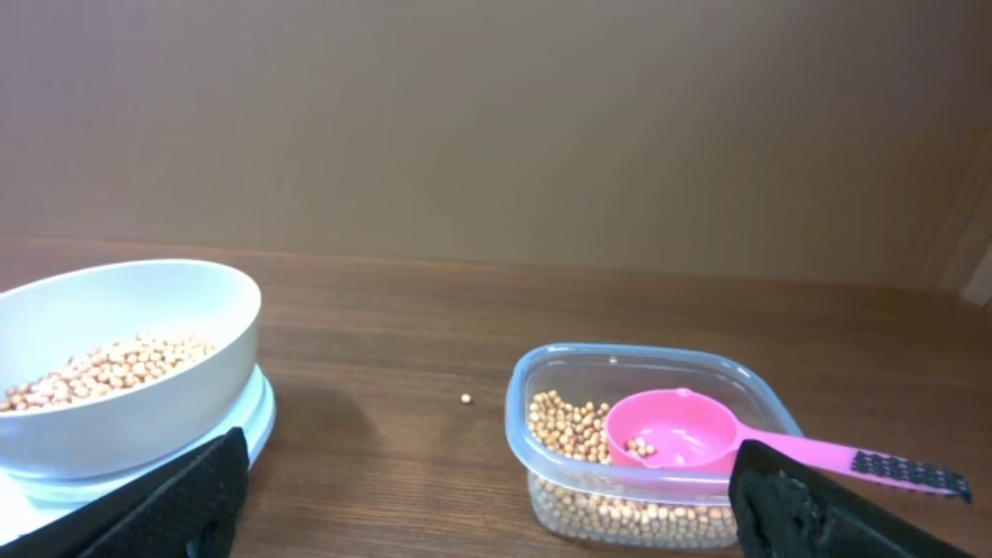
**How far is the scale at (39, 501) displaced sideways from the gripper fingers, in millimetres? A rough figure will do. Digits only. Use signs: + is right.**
-239

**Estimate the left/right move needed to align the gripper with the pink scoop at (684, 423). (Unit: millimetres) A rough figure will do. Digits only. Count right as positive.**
119

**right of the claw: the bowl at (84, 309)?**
no

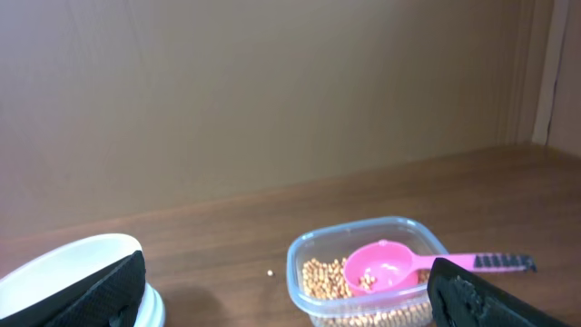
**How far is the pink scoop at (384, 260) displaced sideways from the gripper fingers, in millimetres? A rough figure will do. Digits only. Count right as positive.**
107

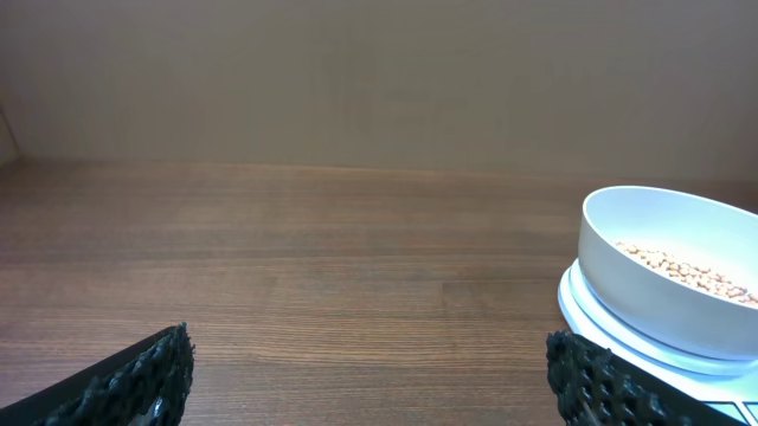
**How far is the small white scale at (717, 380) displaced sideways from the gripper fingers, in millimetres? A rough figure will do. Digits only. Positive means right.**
236

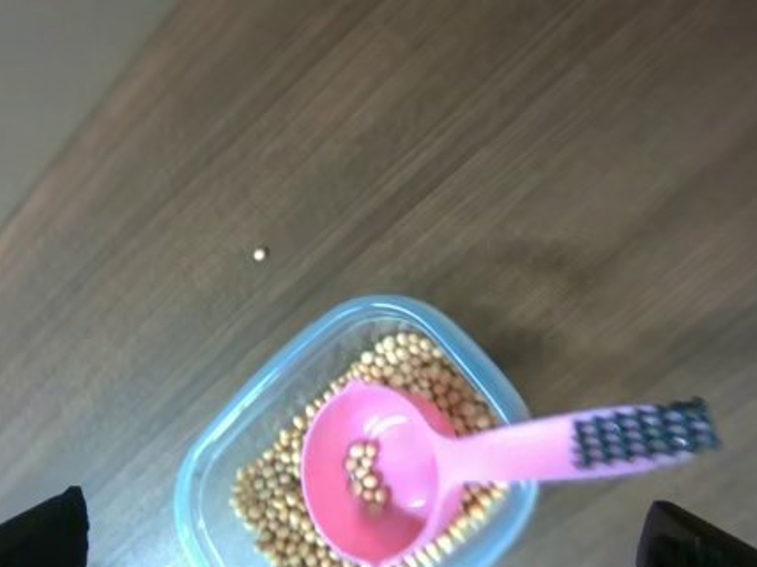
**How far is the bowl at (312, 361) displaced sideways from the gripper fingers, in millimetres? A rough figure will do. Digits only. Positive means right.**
-24

